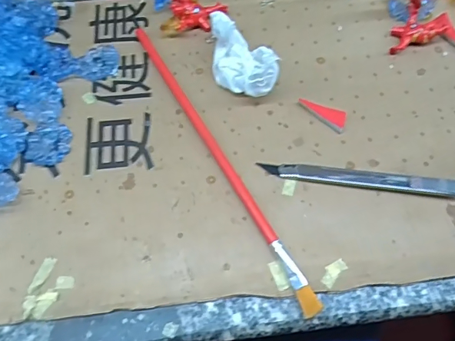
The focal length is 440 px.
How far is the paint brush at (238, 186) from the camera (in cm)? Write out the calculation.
Edge pixels: (143, 33), (314, 316)
Physical span across the view ≈ 24.0 cm
Span in the image = √((314 − 143)² + (316 − 33)²) = 331 px
Distance = focal length × physical span / span in the image = 440 × 24.0 / 331 = 31.9 cm
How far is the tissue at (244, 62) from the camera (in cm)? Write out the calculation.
Edge pixels: (209, 20), (279, 74)
Physical span across the view ≈ 6.7 cm
Span in the image = √((279 − 209)² + (74 − 20)²) = 88 px
Distance = focal length × physical span / span in the image = 440 × 6.7 / 88 = 33.5 cm
